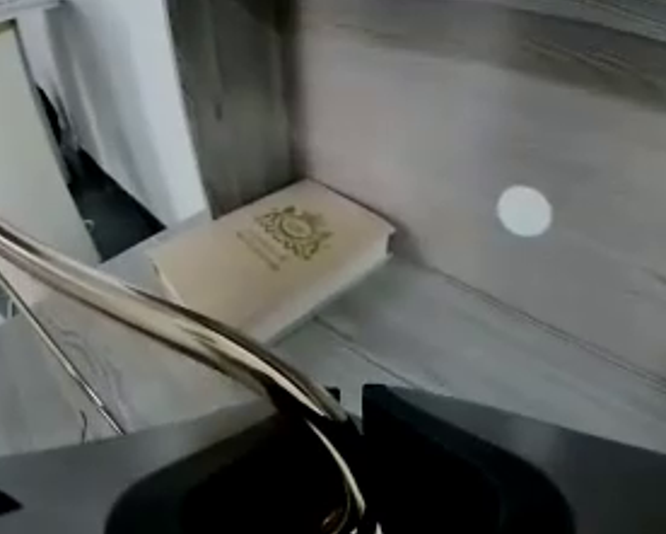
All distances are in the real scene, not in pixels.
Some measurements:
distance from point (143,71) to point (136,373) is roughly 634 mm
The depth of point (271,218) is 436 mm.
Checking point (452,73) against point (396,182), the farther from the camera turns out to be point (396,182).
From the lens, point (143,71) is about 664 mm away.
